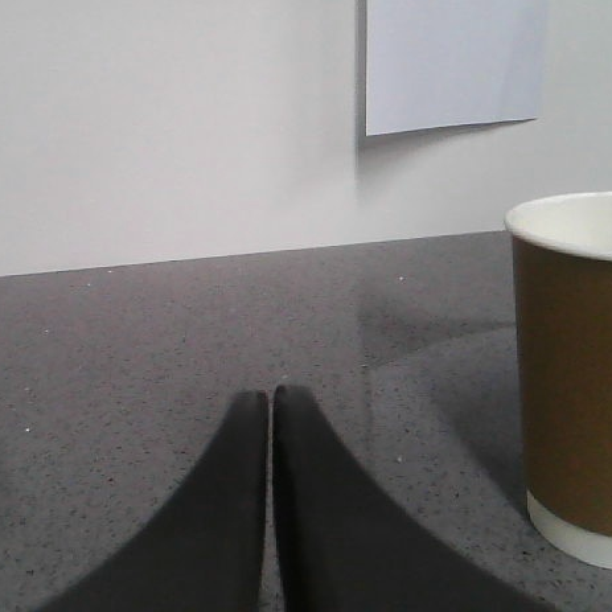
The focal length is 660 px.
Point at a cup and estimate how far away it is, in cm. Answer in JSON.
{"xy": [607, 265], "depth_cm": 21.3}
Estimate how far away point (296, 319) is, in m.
0.485
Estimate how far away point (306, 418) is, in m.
0.102
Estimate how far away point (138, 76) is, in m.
0.608
